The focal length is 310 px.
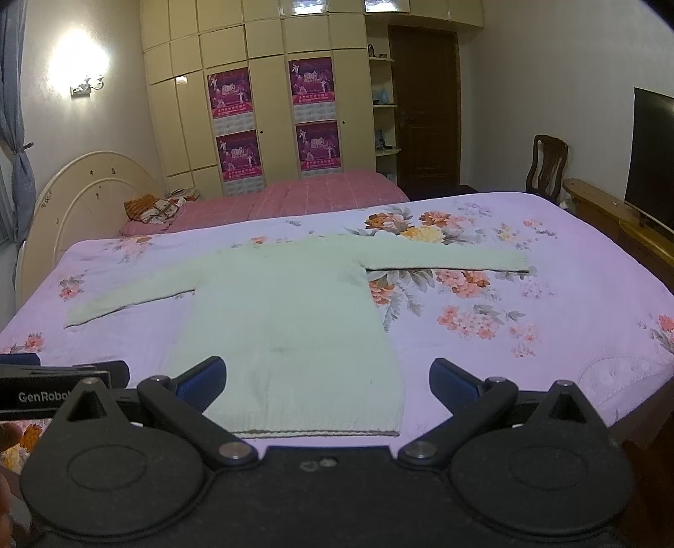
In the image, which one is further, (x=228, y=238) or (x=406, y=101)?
(x=406, y=101)

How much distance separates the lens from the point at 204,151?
2.649m

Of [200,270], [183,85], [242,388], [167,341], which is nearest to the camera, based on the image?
[242,388]

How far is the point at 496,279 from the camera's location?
1.970 ft

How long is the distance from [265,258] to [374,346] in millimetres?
388

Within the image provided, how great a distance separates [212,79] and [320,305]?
2.802m

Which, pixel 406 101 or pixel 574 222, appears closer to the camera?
pixel 574 222

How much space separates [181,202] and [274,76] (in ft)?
4.743

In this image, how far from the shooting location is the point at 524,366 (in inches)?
15.96

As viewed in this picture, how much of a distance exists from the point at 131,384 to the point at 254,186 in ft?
9.121

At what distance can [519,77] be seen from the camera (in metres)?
2.067

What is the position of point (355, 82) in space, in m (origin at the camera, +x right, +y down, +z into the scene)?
(0.208, -1.922, 2.496)

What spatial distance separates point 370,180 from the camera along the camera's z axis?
7.520 feet

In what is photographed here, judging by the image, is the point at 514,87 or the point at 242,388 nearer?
the point at 242,388

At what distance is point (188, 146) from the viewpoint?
2.593 metres

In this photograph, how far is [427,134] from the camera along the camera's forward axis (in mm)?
3261

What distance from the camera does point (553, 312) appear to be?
0.492 metres

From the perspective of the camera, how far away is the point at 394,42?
2.603m

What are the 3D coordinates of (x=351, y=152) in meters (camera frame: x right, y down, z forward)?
(0.172, -1.317, 2.882)

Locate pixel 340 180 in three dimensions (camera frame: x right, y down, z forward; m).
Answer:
(0.051, -0.819, 2.318)

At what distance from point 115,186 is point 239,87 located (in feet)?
4.749

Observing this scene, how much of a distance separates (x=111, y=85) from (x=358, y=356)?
8.866 ft

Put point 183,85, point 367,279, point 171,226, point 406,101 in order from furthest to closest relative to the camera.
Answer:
point 406,101 > point 183,85 > point 171,226 > point 367,279
